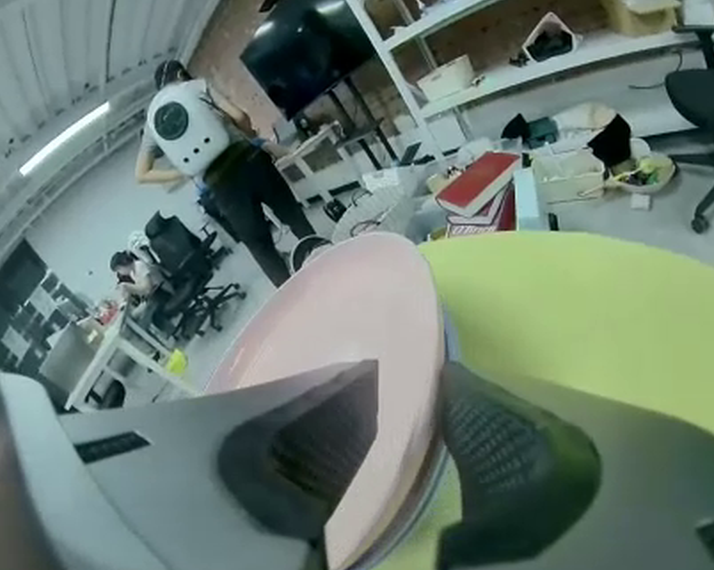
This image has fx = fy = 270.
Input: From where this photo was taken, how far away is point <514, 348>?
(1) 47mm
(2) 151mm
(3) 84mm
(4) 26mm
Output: 2
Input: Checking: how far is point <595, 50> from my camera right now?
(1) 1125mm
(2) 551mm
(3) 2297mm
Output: 2
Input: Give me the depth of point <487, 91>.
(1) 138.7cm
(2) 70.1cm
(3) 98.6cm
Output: 3
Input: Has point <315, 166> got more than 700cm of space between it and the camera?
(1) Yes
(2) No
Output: 2
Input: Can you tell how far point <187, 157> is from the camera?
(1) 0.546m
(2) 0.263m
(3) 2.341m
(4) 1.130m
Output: 4
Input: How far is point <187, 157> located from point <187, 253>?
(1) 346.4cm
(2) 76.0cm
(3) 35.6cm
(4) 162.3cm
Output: 4
